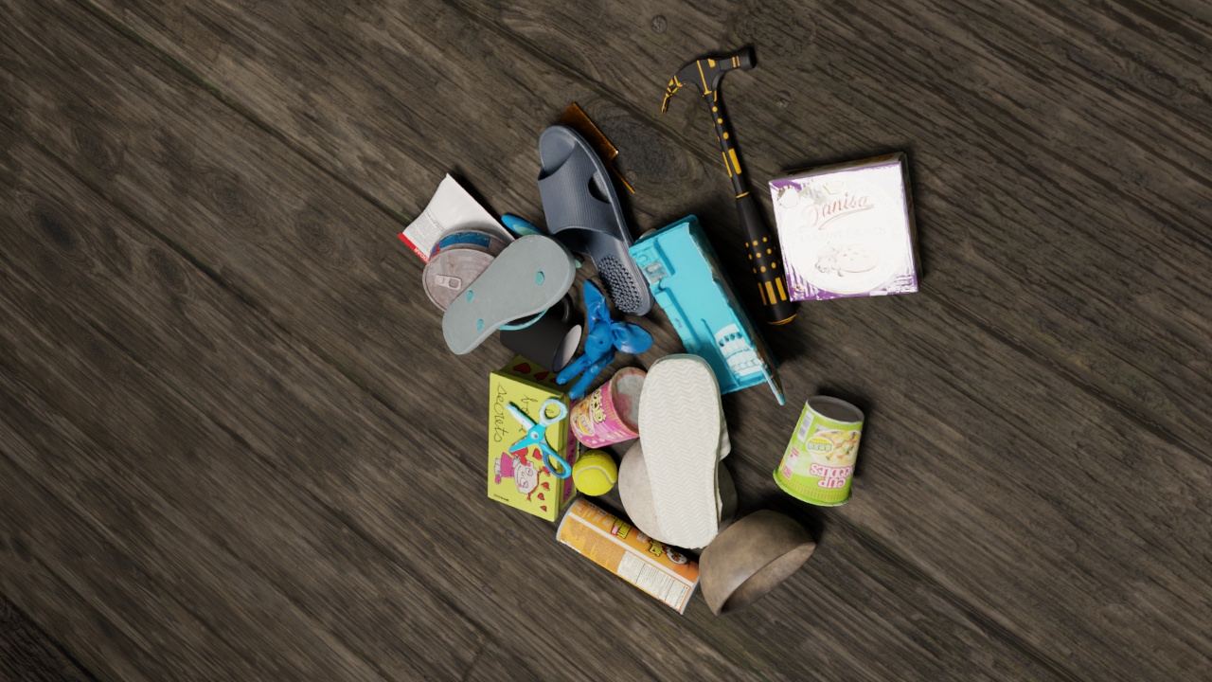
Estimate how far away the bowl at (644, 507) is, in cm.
121.1
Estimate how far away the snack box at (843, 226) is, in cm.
96.1
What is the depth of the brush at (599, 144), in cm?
108.1
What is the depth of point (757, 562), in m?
1.108
